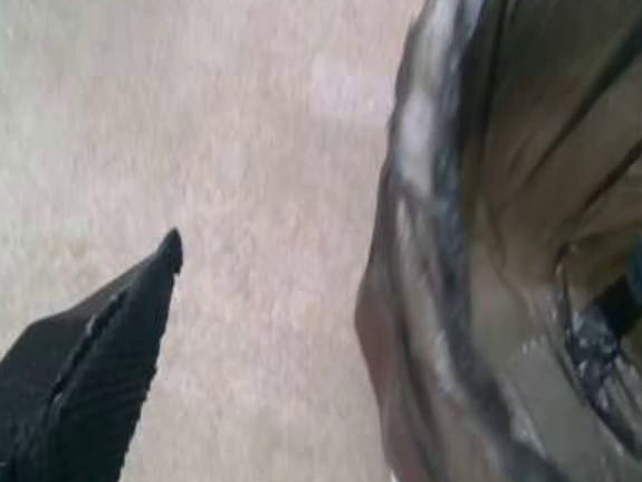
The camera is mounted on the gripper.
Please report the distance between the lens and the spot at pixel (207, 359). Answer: 14.6 inches.
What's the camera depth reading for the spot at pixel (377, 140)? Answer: 17.1 inches.
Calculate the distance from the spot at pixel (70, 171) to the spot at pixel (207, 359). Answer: 6.2 inches.
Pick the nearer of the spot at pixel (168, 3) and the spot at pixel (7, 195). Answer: The spot at pixel (7, 195).
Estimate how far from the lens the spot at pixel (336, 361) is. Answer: 14.7 inches.
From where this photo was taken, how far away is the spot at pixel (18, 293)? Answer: 15.2 inches.
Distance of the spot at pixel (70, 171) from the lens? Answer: 16.6 inches.
